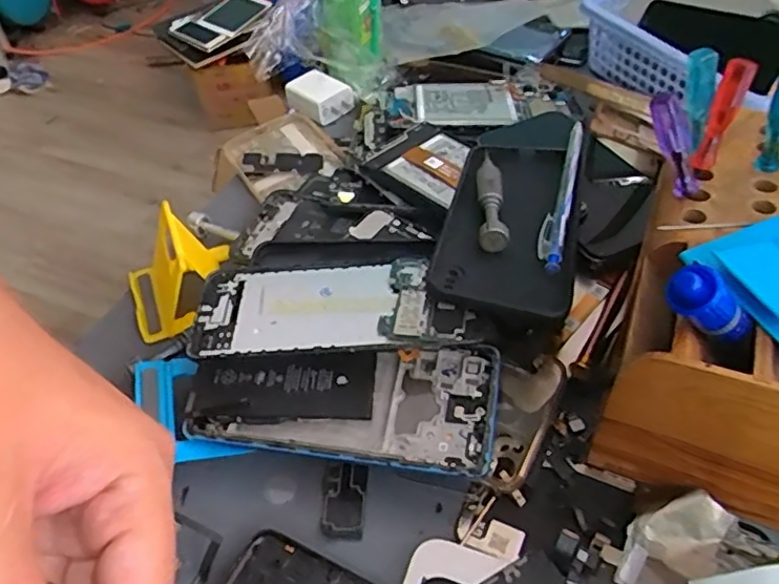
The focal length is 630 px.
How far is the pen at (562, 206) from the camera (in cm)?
40.0
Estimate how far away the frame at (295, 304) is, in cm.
36.0
